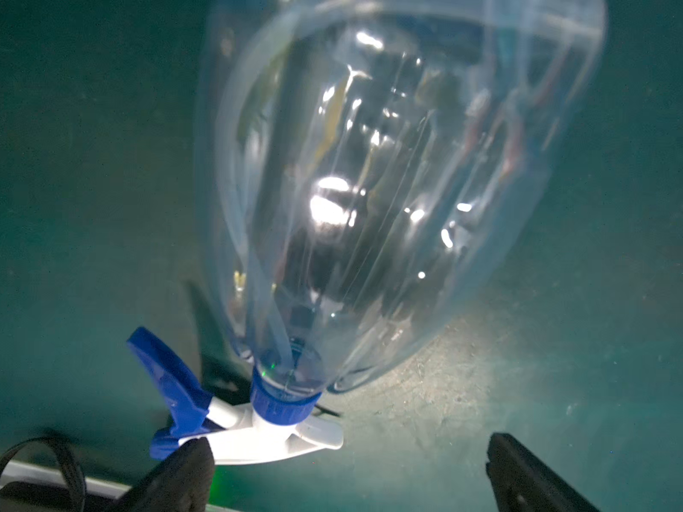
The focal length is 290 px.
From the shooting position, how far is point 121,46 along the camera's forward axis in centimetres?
12.5

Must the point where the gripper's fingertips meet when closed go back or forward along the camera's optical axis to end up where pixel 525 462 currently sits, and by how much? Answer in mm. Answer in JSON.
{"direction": "back", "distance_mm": 21}

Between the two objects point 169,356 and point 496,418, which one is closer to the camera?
point 169,356

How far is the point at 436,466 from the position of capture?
0.161 metres

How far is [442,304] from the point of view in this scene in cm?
14.5

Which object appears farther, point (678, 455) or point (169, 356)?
point (678, 455)

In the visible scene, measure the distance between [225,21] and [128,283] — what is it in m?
0.117

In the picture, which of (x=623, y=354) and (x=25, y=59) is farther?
(x=623, y=354)

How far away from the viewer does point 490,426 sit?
158mm

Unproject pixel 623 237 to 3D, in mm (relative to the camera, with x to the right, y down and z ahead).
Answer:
(141, -8, 140)

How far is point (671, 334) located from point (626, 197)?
8.0 centimetres

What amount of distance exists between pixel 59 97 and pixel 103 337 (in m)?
0.102

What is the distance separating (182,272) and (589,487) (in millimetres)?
268

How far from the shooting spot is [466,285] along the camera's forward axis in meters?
0.144

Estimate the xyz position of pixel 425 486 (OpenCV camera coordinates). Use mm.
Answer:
(51, 130, 164)

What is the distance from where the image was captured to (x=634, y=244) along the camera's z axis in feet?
0.460

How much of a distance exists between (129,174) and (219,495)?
182 mm

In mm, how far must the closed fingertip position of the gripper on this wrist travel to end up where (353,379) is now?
60

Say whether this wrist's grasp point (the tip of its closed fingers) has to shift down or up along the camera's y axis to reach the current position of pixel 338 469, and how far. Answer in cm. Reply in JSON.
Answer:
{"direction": "down", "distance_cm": 6.3}

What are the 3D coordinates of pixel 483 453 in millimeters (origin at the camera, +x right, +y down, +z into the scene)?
(85, 110, 161)

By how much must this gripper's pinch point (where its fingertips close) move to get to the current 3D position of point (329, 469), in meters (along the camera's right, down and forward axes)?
(-0.010, 0.063, 0.073)

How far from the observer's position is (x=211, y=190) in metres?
0.136

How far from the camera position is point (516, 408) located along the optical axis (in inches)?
6.12

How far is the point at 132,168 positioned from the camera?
0.133 meters

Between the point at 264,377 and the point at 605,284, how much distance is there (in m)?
0.179
